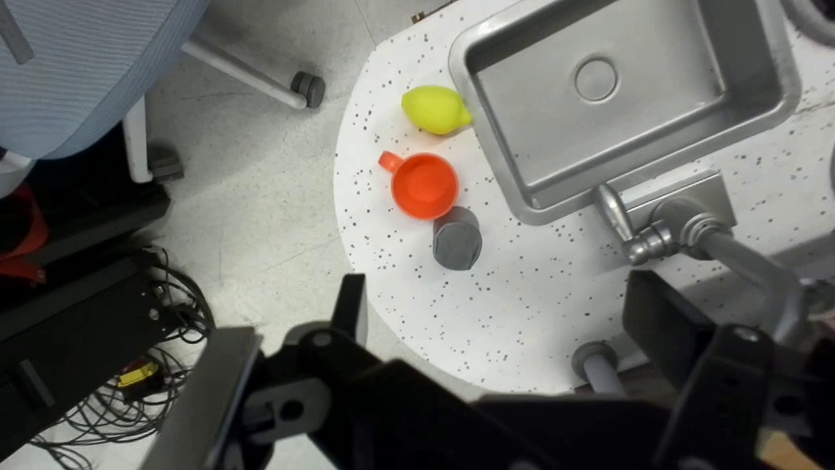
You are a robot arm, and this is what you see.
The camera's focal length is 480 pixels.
Query: Where in the image can you see the mug?
Result: column 424, row 187
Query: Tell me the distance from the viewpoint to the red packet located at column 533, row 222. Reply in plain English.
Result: I don't see a red packet.
